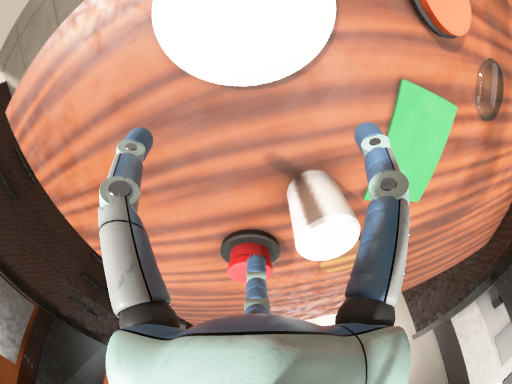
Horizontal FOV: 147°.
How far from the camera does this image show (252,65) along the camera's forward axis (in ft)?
0.526

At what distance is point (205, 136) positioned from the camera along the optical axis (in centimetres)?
21.5

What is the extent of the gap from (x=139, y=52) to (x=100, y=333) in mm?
2186

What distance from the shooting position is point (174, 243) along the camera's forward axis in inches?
12.94

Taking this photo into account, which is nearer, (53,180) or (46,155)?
(46,155)

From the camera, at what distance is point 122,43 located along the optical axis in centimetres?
14.0

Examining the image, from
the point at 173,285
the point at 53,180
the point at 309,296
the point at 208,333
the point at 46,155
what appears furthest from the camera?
the point at 309,296

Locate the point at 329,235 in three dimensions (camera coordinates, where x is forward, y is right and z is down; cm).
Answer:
(18.3, 7.2, 4.3)

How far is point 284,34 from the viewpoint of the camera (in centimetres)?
14.2

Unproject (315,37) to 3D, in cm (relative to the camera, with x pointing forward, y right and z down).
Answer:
(14.2, 5.6, -14.5)

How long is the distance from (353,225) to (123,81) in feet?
0.958

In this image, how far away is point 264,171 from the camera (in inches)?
9.61

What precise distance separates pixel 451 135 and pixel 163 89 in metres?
0.414

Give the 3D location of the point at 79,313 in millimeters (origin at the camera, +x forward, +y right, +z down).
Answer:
(999, -1515, 1043)

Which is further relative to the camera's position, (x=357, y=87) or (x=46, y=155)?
(x=46, y=155)

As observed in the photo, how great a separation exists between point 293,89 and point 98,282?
2160 mm

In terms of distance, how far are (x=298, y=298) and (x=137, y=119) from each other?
0.531 meters

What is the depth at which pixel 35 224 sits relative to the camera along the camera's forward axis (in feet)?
2.792

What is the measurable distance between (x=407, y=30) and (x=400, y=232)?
0.249 meters

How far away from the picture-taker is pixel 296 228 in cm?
19.8

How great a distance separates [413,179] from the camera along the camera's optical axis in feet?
0.798

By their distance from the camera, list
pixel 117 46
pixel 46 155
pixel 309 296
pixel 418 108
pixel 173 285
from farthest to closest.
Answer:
1. pixel 309 296
2. pixel 173 285
3. pixel 46 155
4. pixel 418 108
5. pixel 117 46

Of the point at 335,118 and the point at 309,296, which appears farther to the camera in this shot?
the point at 309,296
